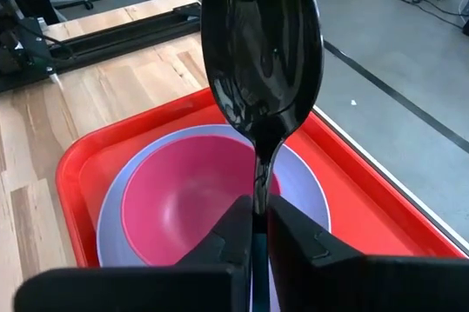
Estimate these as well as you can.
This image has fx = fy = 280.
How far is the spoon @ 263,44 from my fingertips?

I'd put it at 0.058 metres.

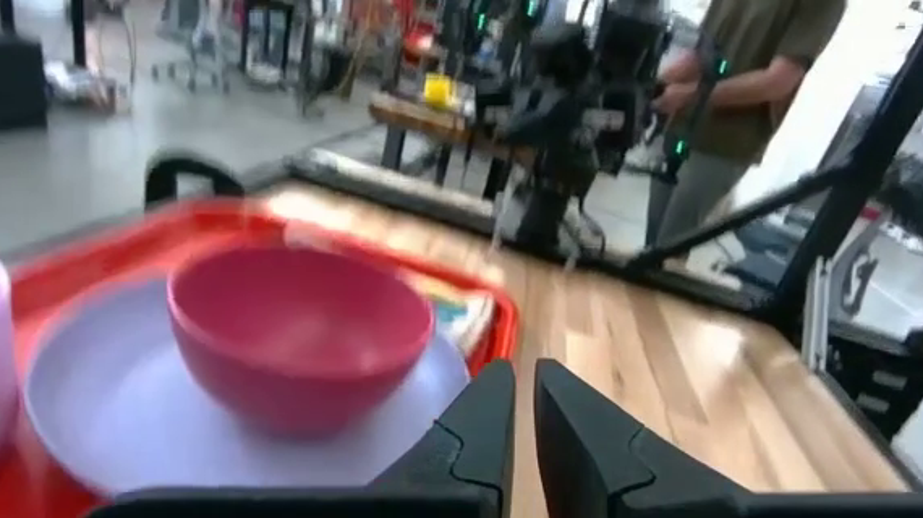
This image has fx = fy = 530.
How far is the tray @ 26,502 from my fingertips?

I'd put it at 0.274 metres.

